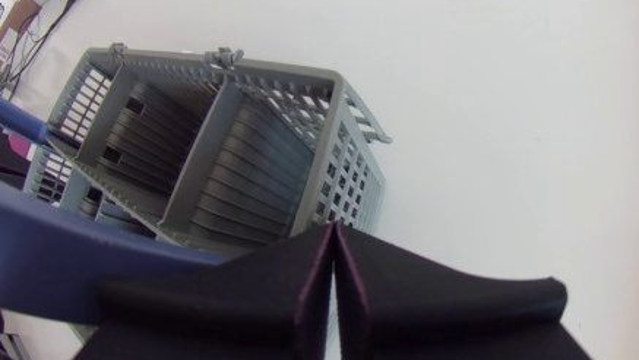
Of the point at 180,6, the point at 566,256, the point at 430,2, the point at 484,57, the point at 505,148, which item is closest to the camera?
the point at 566,256

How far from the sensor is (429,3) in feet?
0.790

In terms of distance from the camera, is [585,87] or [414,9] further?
[414,9]

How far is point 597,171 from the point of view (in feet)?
0.531

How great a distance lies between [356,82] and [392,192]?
3.53 inches

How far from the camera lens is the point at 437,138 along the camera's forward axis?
0.685 ft

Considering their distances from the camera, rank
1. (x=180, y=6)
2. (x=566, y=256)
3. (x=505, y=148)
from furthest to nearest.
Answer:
(x=180, y=6)
(x=505, y=148)
(x=566, y=256)

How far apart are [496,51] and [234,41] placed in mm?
242

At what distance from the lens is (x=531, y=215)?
174 mm

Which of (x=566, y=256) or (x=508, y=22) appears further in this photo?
(x=508, y=22)

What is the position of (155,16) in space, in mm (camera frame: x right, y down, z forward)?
(-236, -222, 387)

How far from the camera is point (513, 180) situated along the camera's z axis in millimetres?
183

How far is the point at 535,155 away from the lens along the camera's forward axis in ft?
0.595

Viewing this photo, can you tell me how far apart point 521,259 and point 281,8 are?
0.300 metres

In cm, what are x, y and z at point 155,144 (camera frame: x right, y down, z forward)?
(-11.5, -2.2, 21.2)

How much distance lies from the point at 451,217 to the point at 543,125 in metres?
0.090

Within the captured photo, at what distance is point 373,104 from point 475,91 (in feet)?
0.245

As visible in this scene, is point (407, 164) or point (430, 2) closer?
point (407, 164)

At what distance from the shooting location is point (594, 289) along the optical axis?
144 millimetres

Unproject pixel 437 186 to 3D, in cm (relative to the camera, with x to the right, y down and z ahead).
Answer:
(7.4, 0.5, 20.0)

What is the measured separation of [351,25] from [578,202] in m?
0.224

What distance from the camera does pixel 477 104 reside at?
0.205m

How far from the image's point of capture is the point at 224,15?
0.326 meters
